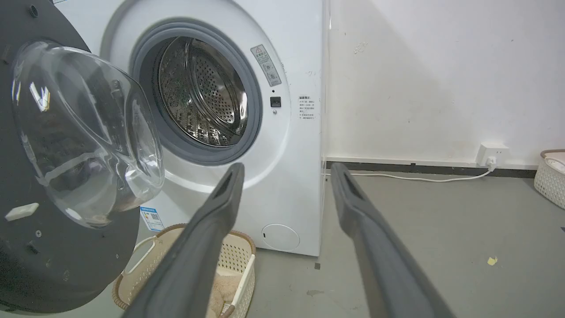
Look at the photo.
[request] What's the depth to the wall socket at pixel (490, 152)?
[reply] That's 33.9 in.
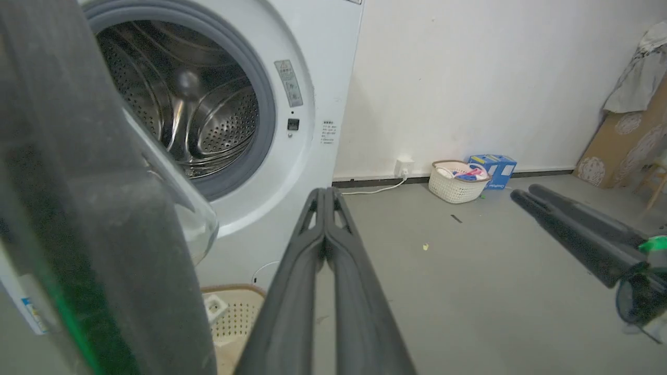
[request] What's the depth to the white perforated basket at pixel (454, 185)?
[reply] That's 50.5 in.
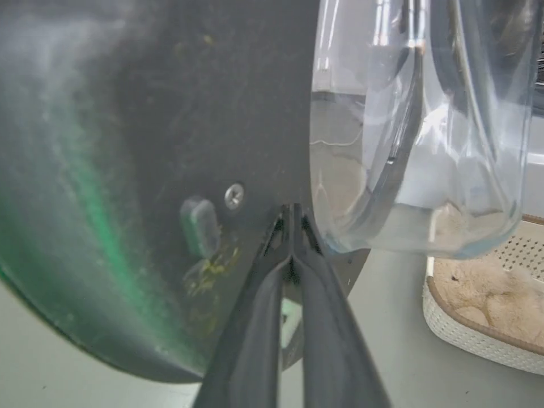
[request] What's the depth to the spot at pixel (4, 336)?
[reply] That's 25.5 in.
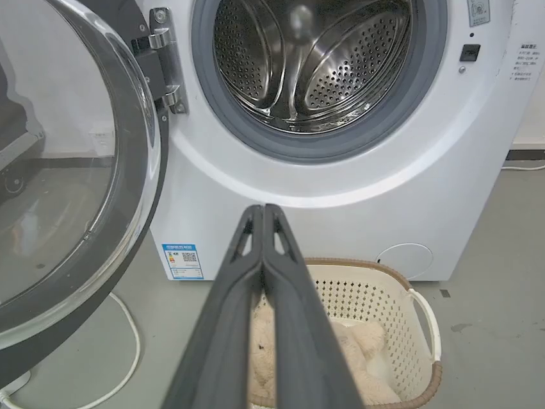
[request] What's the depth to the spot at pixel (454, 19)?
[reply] That's 15.1 in.
